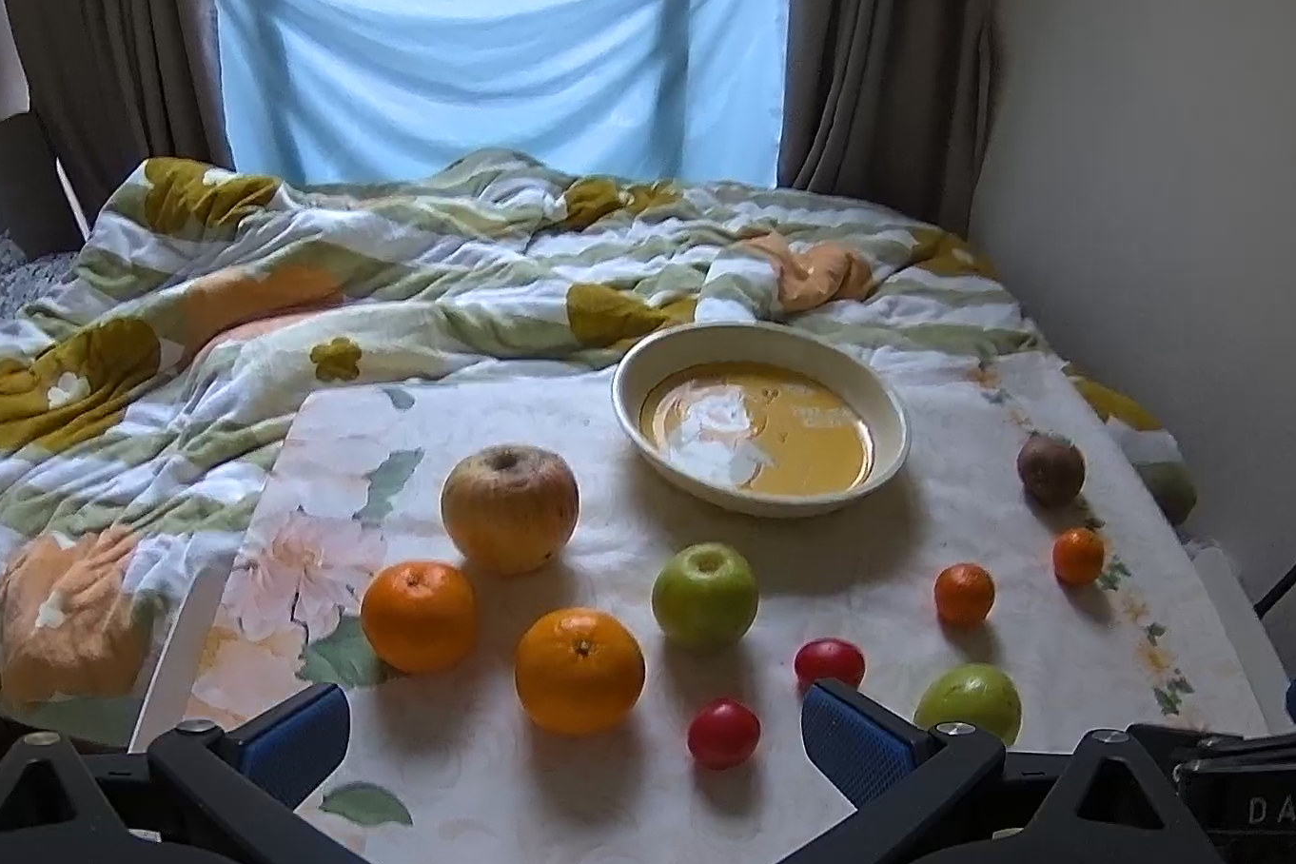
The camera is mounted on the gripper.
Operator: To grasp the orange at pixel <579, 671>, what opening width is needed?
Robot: ~57 mm.
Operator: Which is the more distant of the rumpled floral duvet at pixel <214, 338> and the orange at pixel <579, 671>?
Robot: The rumpled floral duvet.
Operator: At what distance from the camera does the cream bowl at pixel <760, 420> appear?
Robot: ~475 mm.
